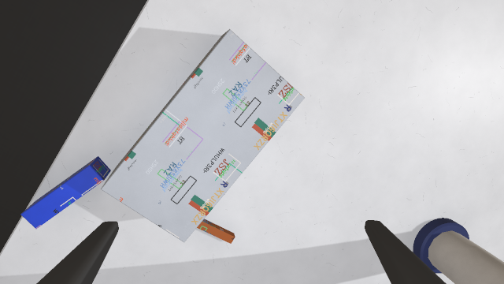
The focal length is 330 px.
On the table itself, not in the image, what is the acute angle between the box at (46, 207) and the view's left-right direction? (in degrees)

34 degrees

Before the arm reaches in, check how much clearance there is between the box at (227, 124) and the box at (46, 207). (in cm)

0.7 centimetres

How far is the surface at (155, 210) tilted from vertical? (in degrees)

90 degrees

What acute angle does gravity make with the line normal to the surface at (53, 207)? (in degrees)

0 degrees

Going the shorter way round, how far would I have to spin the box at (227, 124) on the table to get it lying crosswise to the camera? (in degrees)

49 degrees

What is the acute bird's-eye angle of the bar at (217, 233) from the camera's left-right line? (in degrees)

32 degrees

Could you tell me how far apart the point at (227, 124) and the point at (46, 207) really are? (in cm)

22.8 centimetres

